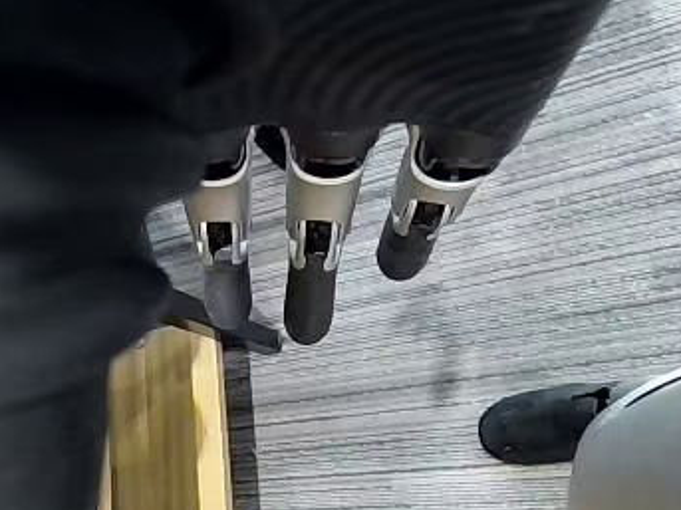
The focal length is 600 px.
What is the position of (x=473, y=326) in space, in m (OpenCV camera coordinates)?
(0.124, 0.069, 0.578)

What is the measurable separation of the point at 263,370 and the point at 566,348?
30.0cm

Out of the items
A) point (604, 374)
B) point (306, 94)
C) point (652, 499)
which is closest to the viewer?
point (306, 94)

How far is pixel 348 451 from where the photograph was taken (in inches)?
23.06

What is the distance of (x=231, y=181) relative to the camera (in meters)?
0.127

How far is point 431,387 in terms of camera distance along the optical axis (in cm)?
57.6

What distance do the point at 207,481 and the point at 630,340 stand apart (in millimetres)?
389

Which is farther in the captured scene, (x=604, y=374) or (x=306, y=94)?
(x=604, y=374)

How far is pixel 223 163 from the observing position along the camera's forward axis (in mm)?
119

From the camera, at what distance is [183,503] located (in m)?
0.515

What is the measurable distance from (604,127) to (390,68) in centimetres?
57.0

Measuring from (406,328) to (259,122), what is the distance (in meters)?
0.536

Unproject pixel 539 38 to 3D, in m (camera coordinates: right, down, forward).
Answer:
(0.021, -0.022, 0.072)

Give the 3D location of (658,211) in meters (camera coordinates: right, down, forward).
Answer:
(0.264, -0.033, 0.553)

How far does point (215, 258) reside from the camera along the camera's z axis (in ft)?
0.502

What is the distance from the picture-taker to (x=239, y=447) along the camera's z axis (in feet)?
2.059

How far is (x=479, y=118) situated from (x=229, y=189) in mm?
59

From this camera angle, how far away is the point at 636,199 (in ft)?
1.844

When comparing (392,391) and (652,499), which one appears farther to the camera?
(392,391)

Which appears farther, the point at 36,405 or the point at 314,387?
the point at 314,387

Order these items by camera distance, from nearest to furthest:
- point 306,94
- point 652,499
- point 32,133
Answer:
1. point 32,133
2. point 306,94
3. point 652,499

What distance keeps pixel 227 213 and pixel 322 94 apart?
6.8cm

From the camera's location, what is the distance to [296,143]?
12.7 cm
